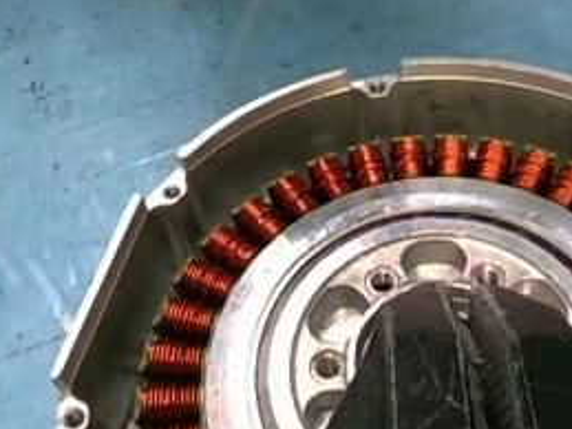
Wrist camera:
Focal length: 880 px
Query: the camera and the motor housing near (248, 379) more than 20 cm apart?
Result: no
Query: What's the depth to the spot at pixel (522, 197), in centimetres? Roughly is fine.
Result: It's 12 cm away.
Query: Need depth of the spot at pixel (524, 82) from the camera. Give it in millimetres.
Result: Roughly 130 mm.
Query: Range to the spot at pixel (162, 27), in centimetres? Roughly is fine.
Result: I'd estimate 20 cm.
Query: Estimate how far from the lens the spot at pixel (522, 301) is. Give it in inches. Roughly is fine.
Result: It's 4 in away.
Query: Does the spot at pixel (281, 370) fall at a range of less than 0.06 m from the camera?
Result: no
